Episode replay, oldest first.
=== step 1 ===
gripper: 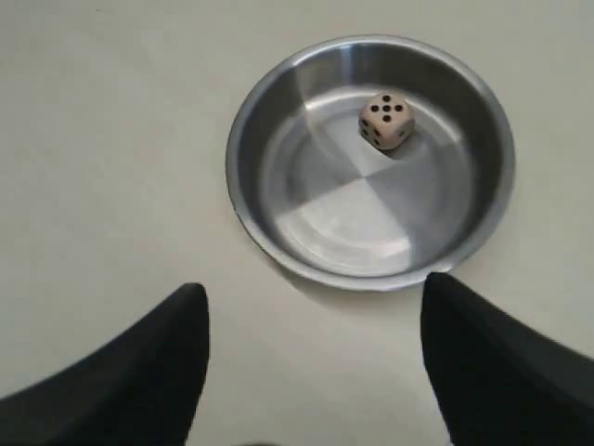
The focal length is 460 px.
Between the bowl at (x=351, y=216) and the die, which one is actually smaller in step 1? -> The die.
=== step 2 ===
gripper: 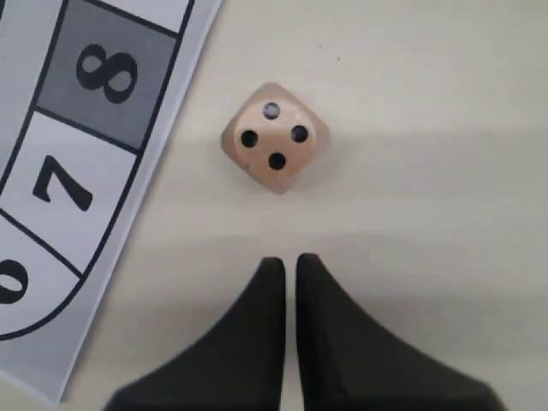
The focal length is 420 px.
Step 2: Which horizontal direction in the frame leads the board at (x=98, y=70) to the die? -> Right.
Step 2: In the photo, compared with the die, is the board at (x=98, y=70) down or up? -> Up.
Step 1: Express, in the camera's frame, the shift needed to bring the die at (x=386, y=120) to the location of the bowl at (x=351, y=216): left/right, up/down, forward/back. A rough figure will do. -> Left by 0.02 metres, then down by 0.07 metres, then forward by 0.00 metres.
